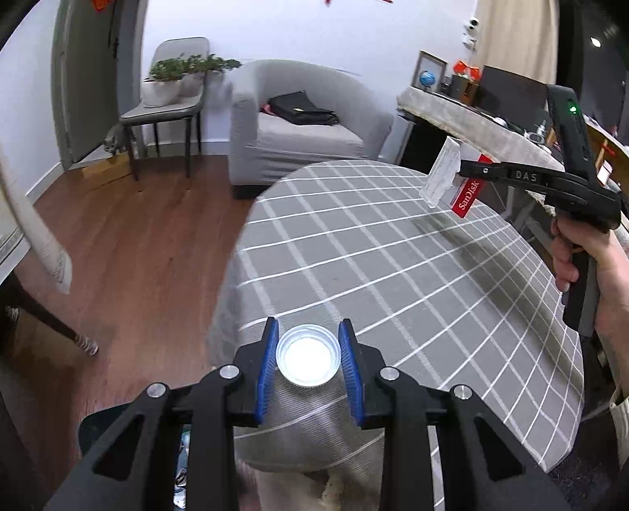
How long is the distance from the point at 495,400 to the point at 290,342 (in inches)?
6.60

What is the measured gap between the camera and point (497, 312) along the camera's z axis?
0.199m

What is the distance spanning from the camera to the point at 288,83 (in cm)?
117.1

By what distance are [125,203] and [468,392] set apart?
1.420 meters

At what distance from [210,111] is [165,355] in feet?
4.673

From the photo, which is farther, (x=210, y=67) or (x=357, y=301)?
(x=210, y=67)

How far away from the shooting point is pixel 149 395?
0.057 m

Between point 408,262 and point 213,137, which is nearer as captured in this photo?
point 408,262

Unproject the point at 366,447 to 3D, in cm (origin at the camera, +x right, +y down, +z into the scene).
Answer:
(2.9, 10.4, 10.4)

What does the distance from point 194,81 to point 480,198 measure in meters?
1.876

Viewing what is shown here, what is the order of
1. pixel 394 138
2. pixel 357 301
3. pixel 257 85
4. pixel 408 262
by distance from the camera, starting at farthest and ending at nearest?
pixel 394 138
pixel 257 85
pixel 408 262
pixel 357 301

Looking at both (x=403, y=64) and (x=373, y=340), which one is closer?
(x=373, y=340)

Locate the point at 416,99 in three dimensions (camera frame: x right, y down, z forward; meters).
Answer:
(0.663, -1.012, 1.293)

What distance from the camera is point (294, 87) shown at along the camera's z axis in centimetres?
119.9

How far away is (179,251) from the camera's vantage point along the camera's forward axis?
855 mm

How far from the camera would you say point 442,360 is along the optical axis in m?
0.153

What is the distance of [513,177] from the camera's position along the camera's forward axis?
14.7 centimetres

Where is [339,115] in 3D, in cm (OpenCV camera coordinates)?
(13.5, -74.5, 117.8)

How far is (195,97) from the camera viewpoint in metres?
1.047

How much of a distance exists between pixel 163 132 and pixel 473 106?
2.157 metres

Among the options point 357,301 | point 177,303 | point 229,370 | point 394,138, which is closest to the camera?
point 229,370

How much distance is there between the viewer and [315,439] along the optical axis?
0.350 ft

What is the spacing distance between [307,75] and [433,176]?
136.5 cm
